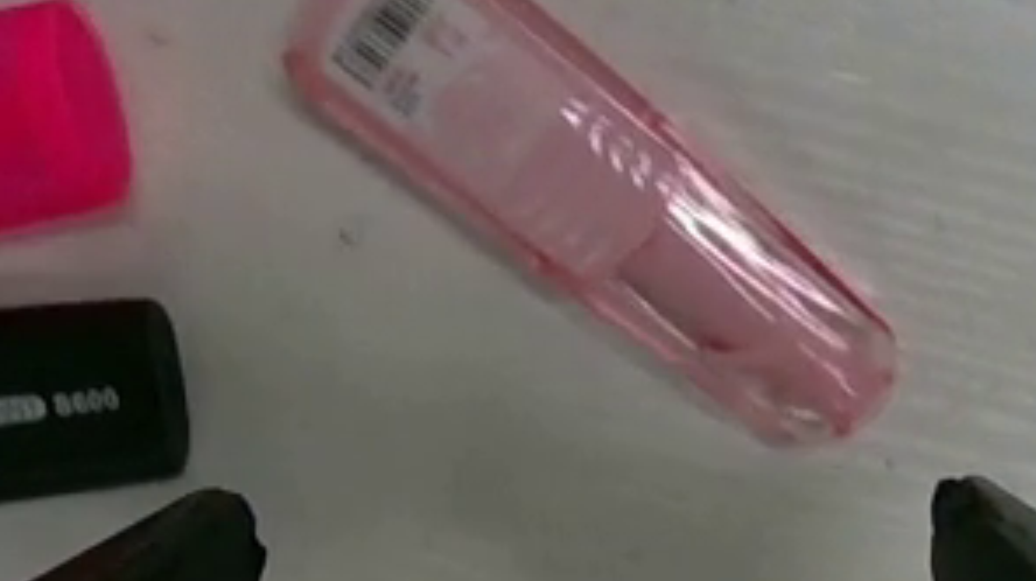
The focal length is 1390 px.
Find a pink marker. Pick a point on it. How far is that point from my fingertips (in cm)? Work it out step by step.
Where the fingertips would meet: pixel (591, 514), depth ≈ 14.9 cm
Pink marker: pixel (586, 222), depth ≈ 17.1 cm
Ahead = object depth - fingertip depth = 17.1 - 14.9 = 2.2 cm
Right of the fingertips ≈ -0.1 cm
Down from the fingertips ≈ -3.3 cm
Distance = √(ahead² + right² + down²) = √(2.2² + (-0.1)² + (-3.3)²) = 4.0 cm
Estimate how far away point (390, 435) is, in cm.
18.3
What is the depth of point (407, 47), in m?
0.167
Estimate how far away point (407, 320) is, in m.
0.180
